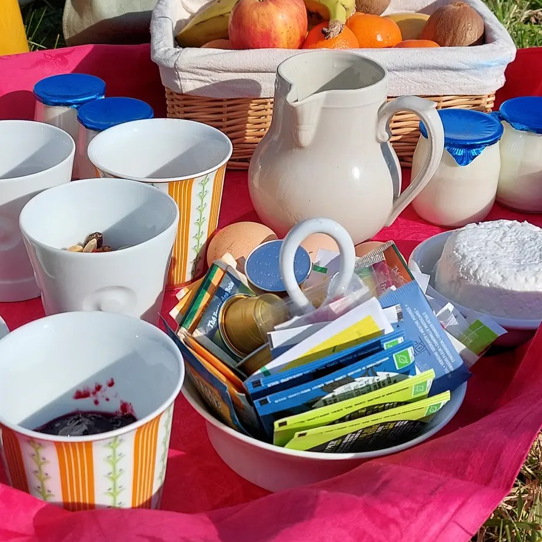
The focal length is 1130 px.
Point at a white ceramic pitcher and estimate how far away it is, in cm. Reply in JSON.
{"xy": [336, 147], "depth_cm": 74.0}
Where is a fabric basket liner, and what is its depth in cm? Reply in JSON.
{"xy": [396, 61], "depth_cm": 81.6}
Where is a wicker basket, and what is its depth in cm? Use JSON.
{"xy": [261, 112], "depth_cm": 86.8}
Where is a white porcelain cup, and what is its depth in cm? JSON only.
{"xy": [84, 384], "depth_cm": 61.1}
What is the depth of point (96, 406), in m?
0.611
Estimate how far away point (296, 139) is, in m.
0.740
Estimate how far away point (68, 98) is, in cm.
83.4
